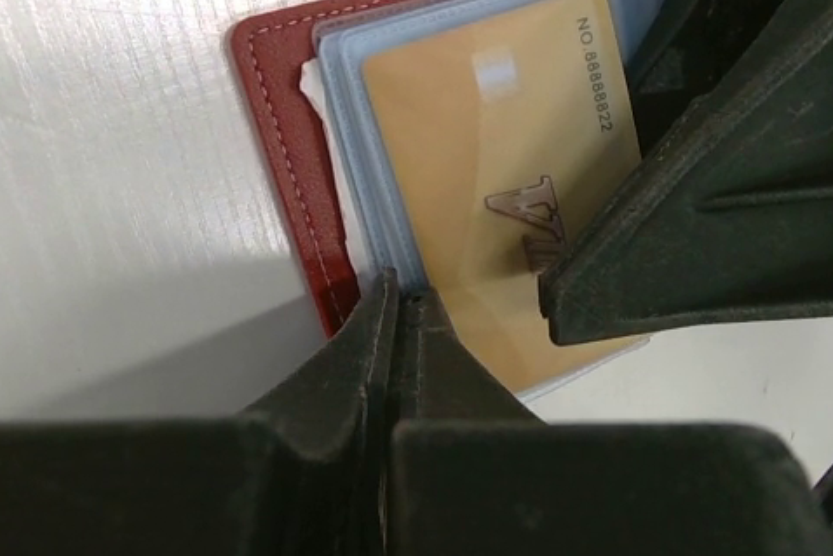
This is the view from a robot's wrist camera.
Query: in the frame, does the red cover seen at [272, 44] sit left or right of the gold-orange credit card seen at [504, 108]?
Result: left
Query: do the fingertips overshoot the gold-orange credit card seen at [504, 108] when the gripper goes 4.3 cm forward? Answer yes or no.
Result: yes
